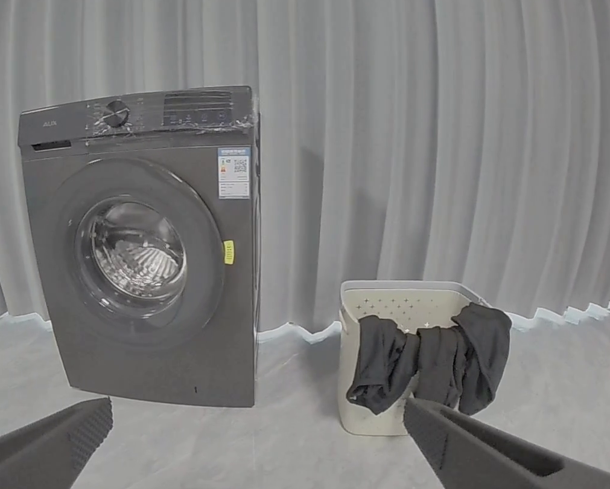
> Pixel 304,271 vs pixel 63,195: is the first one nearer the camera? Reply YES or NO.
NO.
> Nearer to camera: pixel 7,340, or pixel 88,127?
pixel 88,127
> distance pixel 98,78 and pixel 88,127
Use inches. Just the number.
21.2
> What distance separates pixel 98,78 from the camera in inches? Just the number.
35.5
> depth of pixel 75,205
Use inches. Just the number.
24.8
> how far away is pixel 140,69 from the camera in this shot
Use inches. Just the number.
37.4
